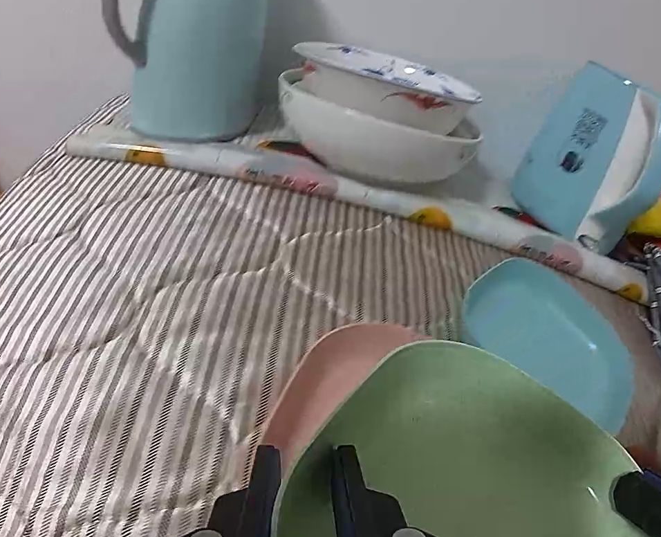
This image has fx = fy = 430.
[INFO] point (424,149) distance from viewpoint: 32.2 centimetres
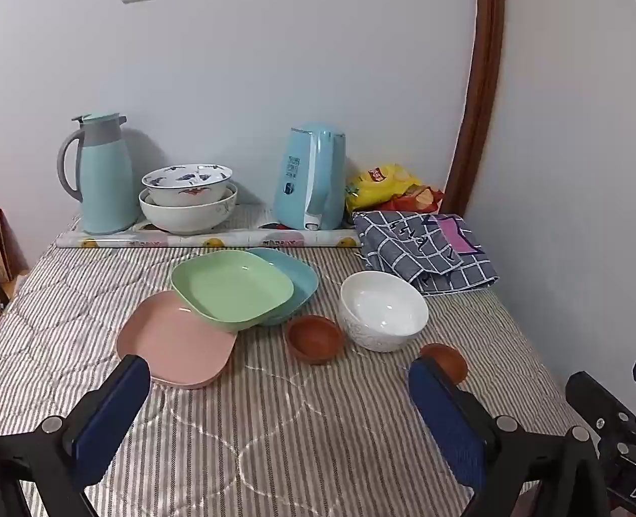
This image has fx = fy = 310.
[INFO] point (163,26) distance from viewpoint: 44.6 centimetres
